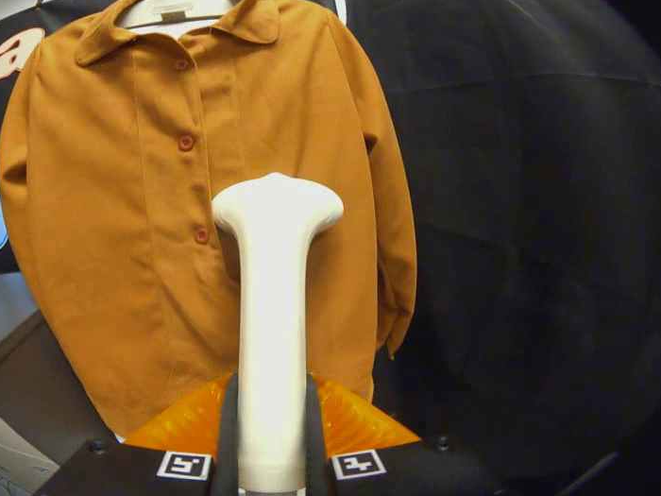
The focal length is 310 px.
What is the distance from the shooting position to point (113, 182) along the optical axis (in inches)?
9.59

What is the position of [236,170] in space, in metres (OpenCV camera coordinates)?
(-0.089, -0.087, 0.282)

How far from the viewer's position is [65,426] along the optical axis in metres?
0.20

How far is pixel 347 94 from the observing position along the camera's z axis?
30.7 centimetres

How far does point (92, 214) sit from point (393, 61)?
921 millimetres

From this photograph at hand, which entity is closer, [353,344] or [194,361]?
[194,361]

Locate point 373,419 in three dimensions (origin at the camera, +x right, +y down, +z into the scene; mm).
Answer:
(19, 71, 96)

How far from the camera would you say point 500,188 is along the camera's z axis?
581 millimetres

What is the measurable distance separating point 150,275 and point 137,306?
41 millimetres

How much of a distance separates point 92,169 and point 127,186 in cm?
4.7

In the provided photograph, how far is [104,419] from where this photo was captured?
0.26 m

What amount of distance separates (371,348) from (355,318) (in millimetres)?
61

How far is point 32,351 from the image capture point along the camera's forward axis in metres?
0.19

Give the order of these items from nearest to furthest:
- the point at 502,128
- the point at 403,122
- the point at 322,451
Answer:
1. the point at 322,451
2. the point at 502,128
3. the point at 403,122

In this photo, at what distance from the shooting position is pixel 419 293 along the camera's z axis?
32.48 inches

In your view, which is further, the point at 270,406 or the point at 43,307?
the point at 43,307

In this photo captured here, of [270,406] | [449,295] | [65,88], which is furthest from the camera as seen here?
[449,295]

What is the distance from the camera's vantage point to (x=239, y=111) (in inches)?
10.72

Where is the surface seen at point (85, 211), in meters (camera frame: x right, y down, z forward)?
(-0.241, -0.043, 0.235)

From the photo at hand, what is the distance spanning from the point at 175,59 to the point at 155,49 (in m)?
0.03

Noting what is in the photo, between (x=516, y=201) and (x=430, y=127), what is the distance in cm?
32.2

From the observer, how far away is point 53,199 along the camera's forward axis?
217 mm

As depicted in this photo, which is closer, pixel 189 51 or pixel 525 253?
pixel 189 51
